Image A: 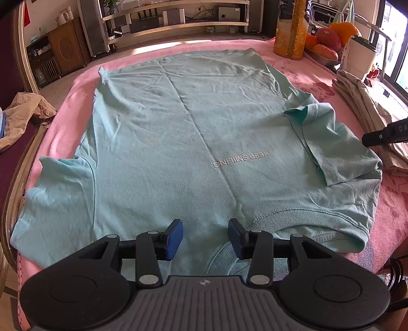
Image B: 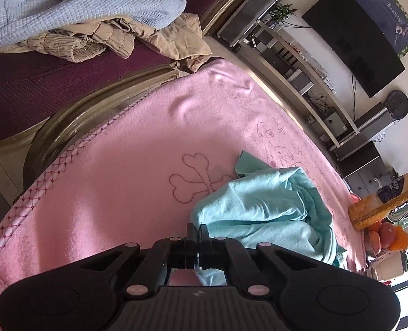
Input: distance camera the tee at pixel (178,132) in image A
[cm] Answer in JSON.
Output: {"answer_cm": 23.4}
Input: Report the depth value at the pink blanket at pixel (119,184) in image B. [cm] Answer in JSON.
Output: {"answer_cm": 17.5}
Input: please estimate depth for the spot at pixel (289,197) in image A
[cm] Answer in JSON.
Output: {"answer_cm": 17.7}
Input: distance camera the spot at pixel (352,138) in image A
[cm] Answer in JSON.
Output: {"answer_cm": 20.5}
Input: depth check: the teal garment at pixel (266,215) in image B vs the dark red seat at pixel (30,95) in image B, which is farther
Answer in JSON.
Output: {"answer": "teal garment"}
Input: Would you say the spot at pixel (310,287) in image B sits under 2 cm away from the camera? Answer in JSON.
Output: {"answer": false}
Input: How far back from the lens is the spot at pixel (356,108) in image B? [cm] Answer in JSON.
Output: {"answer_cm": 198.7}
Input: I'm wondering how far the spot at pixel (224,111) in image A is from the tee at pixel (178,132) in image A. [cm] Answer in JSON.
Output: {"answer_cm": 7.5}
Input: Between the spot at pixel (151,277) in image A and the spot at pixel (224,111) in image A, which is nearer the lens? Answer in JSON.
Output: {"answer": "spot at pixel (151,277) in image A"}
